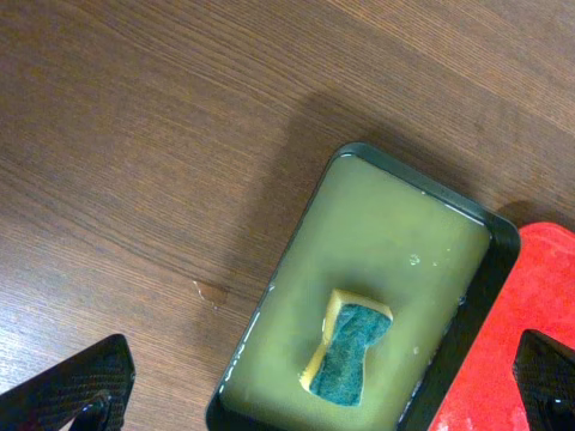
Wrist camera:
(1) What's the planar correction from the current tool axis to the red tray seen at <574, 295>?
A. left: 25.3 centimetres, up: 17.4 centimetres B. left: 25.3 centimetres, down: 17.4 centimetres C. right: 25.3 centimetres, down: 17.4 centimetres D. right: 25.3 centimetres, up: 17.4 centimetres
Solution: C
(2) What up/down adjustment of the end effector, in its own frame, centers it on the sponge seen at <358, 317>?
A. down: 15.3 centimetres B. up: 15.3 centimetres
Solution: A
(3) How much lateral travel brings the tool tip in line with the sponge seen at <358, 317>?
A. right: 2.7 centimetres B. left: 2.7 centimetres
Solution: A
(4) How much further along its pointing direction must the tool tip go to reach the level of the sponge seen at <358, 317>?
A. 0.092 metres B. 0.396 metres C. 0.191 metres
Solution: C
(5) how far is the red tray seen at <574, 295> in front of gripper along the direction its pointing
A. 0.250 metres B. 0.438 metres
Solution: A
